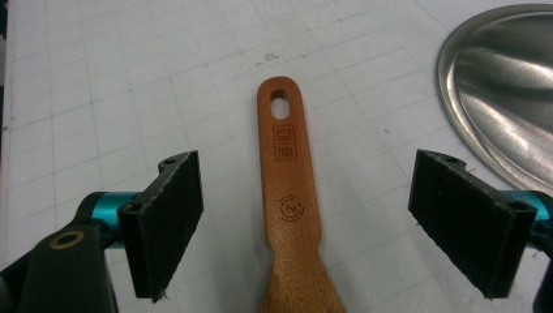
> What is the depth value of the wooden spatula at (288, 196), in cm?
Close to 12.8 centimeters.
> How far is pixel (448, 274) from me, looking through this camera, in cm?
About 11.9 centimeters from the camera.
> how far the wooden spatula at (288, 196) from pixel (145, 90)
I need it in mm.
The distance is about 112 millimeters.
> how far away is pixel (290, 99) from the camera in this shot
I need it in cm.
Depth: 15.5 centimeters.
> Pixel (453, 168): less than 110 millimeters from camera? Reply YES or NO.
YES.
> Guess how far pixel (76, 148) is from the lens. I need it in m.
Somewhere near 0.156 meters.
